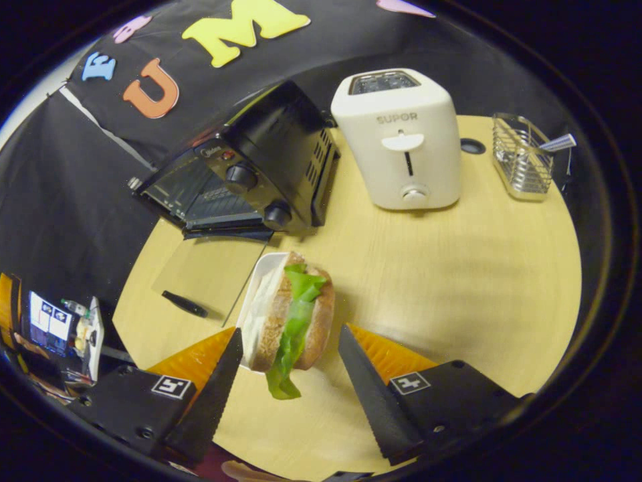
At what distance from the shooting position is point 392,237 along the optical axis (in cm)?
23.5

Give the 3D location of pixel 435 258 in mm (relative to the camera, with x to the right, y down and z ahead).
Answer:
(121, 19, 202)

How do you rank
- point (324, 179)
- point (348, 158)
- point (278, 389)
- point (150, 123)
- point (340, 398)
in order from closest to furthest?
point (278, 389) < point (340, 398) < point (324, 179) < point (348, 158) < point (150, 123)

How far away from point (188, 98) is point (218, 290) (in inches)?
28.48

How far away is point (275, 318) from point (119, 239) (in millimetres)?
1400

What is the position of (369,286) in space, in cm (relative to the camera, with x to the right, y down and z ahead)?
(5.0, 5.1, 20.9)

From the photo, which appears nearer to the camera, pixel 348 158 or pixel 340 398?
pixel 340 398

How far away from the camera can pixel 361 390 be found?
0.086 metres

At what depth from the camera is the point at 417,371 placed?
72mm

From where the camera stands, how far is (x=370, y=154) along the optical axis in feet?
0.606

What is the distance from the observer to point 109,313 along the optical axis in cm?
72.8

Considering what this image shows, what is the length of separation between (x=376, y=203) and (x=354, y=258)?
0.260ft

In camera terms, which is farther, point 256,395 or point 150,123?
point 150,123

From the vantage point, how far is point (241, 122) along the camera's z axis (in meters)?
0.164

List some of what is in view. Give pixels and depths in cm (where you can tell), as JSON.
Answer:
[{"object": "desk", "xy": [453, 281], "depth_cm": 17.9}, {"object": "small white tray", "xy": [257, 288]}, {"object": "dark handle", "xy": [187, 304], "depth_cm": 24.2}]

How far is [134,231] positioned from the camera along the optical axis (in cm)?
95.0

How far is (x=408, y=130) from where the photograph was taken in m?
0.149

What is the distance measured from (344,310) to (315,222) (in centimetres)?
13.1
